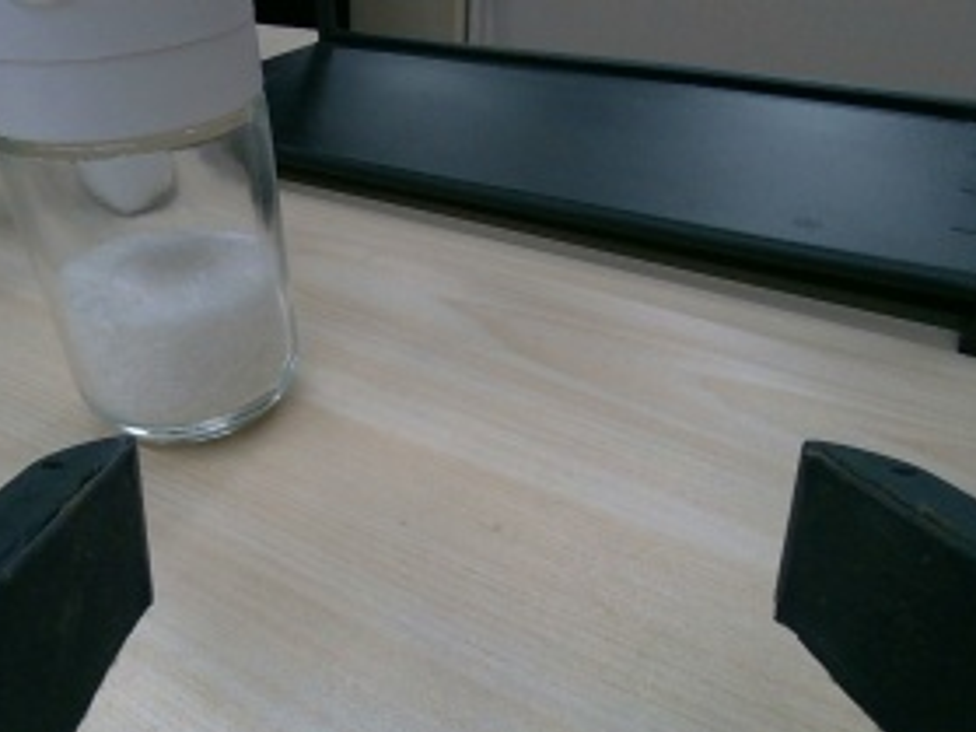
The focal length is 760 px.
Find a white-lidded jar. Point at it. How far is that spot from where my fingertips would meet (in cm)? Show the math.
Where the fingertips would meet: at (450, 479), depth ≈ 11.2 cm
White-lidded jar: at (117, 82), depth ≈ 13.6 cm
Forward = object depth - fingertip depth = 13.6 - 11.2 = 2.4 cm
Right of the fingertips ≈ -5.8 cm
Down from the fingertips ≈ -7.0 cm
Total distance = √(forward² + right² + down²) = √(2.4² + (-5.8)² + (-7.0)²) = 9.4 cm
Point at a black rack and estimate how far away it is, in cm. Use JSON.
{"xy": [827, 190], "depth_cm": 29.2}
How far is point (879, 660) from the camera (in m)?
0.08
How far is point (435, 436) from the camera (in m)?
0.20
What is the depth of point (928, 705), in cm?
7.2
